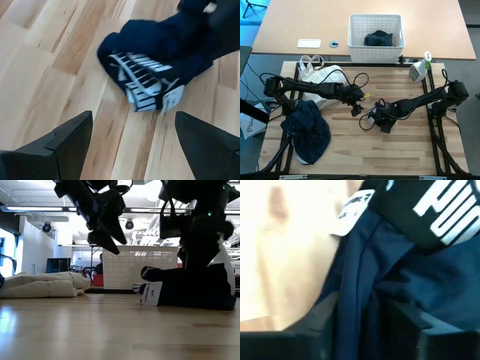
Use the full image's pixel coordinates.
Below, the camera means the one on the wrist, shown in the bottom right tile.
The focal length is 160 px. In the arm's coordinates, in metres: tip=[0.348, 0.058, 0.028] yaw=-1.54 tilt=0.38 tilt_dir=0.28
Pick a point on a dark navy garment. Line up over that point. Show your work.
Dark navy garment: at (424, 290)
Where the gripper would land: (361, 298)
Offset right in the picture ≈ 0.040 m
Offset up in the picture ≈ 0.006 m
Picture right, in the arm's axes = (cos(yaw), sin(yaw)) = (cos(-1.54), sin(-1.54)) = (0.031, -1.000)
Picture up, in the arm's axes = (-sin(yaw), cos(yaw)) = (1.000, 0.031)
Move = offset right × picture right + offset up × picture up = 0.040 × (0.031, -1.000) + 0.006 × (1.000, 0.031) = (0.007, -0.040) m
New position = tip + move = (0.348, 0.058) + (0.007, -0.040) = (0.355, 0.018) m
Length of the move = √(0.007² + (-0.040)²) = 0.041 m
Already lined up (within 0.02 m)? 0.041 ≥ 0.02, so no
